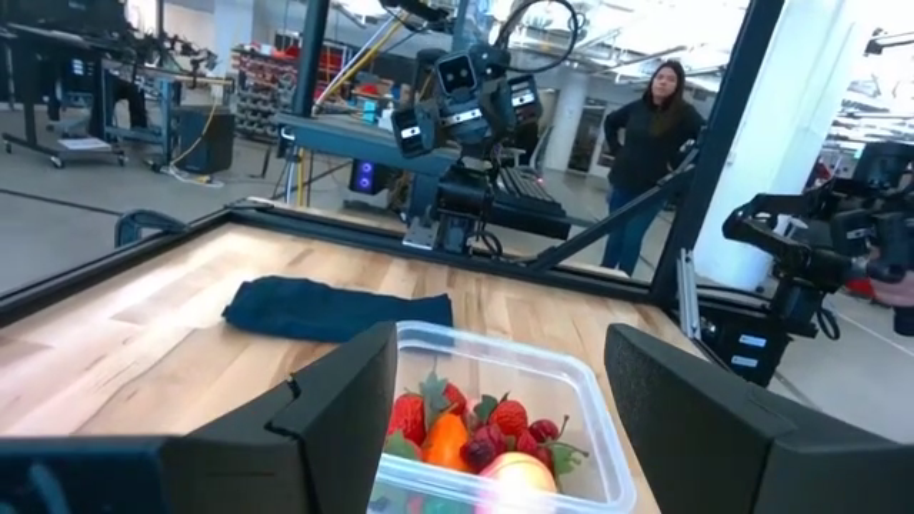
The alignment correction needed for the red strawberry at pixel (x=509, y=414) in the end effector's frame is 2.4 cm right and 16.5 cm down.
Distance from the fingertips to the box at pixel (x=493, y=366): 30.1 cm.
In the pointing direction, the distance still to close between the jaws and the red strawberry at pixel (x=509, y=414) is 18.3 cm.
